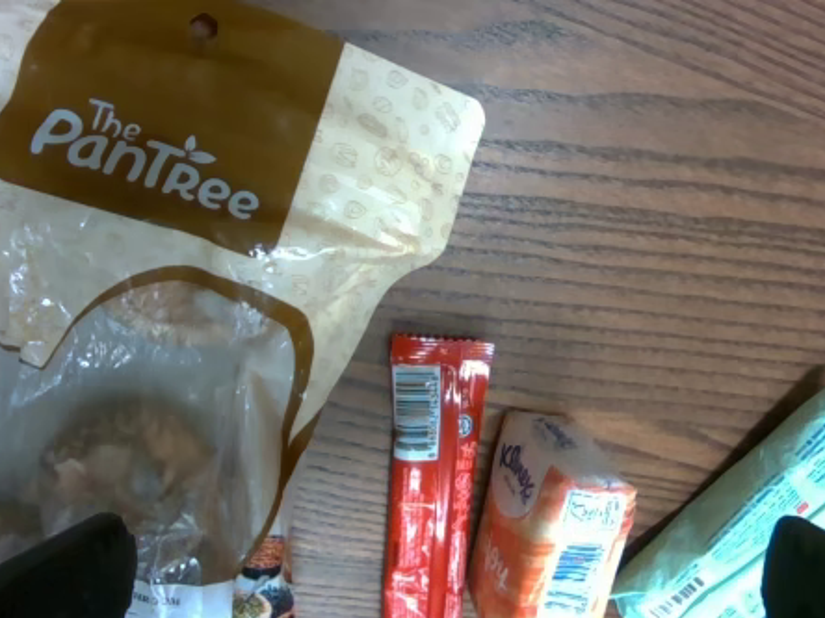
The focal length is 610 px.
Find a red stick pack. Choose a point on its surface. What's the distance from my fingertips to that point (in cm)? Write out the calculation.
Where the fingertips would meet: pixel (435, 548), depth ≈ 9.5 cm
Red stick pack: pixel (439, 485), depth ≈ 20.5 cm
Forward = object depth − fingertip depth = 20.5 − 9.5 = 11.0 cm
Right of the fingertips ≈ 0.0 cm
Down from the fingertips ≈ 1.7 cm
Straight-line distance = √(forward² + right² + down²) = √(11.0² + 0.0² + 1.7²) = 11.1 cm
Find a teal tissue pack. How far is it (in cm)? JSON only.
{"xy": [785, 502], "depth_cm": 22.5}
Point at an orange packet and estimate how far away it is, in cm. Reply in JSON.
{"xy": [552, 539], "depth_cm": 17.2}
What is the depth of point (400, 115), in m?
0.17
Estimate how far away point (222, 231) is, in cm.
15.0
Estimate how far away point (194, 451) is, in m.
0.17
